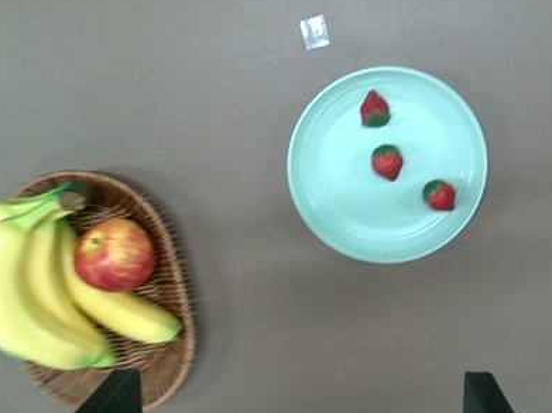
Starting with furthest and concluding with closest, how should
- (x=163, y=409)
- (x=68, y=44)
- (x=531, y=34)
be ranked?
(x=163, y=409) → (x=68, y=44) → (x=531, y=34)

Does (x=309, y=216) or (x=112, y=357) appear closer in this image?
(x=309, y=216)

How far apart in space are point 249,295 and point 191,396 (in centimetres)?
14.4

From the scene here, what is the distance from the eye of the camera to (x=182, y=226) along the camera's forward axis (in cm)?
61.4

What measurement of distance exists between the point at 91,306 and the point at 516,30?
1.681 ft

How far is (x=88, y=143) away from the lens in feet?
2.016

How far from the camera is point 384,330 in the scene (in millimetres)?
595

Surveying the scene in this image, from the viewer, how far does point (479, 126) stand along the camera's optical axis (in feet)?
1.672

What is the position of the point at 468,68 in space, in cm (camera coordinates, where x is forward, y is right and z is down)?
(52.4, 19.2, -13.9)

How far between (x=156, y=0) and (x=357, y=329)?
40.8cm

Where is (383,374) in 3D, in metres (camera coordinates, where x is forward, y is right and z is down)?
(0.605, 0.120, 0.185)

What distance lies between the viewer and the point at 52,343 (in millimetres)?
559

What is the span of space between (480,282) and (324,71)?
0.908 feet

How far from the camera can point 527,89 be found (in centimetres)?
51.7

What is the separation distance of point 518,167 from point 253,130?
277 millimetres

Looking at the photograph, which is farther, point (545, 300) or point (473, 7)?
point (545, 300)

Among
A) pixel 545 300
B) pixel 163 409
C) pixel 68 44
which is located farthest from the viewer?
pixel 163 409

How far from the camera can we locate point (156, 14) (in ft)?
1.874

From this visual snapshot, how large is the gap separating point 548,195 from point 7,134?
584 mm

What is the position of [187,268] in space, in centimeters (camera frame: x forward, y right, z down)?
(62.4, -9.6, 6.8)

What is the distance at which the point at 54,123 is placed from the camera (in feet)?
2.025

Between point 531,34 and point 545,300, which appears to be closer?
point 531,34

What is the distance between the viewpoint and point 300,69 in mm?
556
